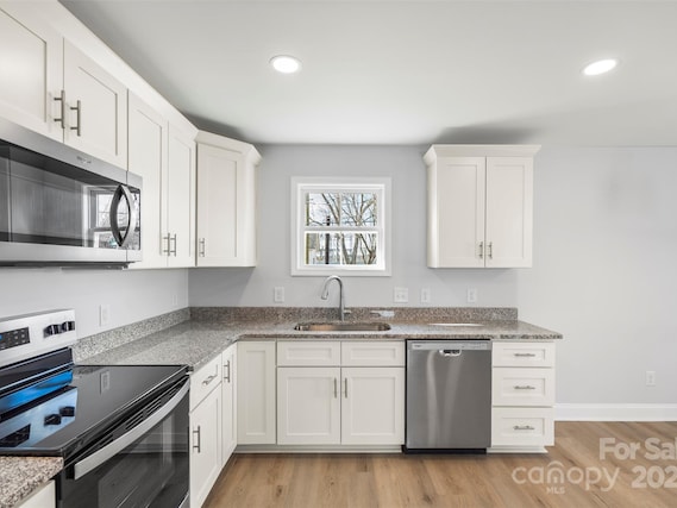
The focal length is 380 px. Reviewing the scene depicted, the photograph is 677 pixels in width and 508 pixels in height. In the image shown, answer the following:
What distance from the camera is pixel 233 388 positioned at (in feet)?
8.25

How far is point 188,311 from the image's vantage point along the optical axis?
3177 millimetres

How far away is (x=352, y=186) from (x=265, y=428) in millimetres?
2026

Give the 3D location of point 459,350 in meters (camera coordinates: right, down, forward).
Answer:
(0.84, 0.66, 2.58)

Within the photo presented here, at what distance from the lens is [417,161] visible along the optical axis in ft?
10.6

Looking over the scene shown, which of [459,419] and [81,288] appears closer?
[81,288]

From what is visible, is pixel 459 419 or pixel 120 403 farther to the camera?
pixel 459 419

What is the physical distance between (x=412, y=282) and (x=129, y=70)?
2.44m

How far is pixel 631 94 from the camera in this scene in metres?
2.24

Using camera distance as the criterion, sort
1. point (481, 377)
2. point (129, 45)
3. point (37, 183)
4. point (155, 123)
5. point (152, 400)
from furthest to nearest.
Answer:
point (481, 377)
point (155, 123)
point (129, 45)
point (152, 400)
point (37, 183)

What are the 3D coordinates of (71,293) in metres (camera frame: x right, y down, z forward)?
(-1.31, 0.19, 1.86)

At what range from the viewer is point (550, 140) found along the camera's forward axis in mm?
3124

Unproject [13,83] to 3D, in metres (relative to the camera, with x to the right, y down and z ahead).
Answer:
(-1.00, -0.53, 1.17)

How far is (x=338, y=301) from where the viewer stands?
3.23m

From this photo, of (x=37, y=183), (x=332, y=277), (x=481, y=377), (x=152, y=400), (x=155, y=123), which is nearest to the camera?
(x=37, y=183)

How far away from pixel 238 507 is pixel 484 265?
7.53 ft

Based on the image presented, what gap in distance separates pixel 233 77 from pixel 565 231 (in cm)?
291

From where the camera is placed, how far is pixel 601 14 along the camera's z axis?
5.03 feet

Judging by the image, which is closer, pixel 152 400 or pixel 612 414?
pixel 152 400

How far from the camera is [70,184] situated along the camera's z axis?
1.31 meters

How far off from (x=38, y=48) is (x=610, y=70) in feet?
8.39

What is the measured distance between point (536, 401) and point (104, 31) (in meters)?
3.28

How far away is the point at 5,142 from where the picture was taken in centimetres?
104
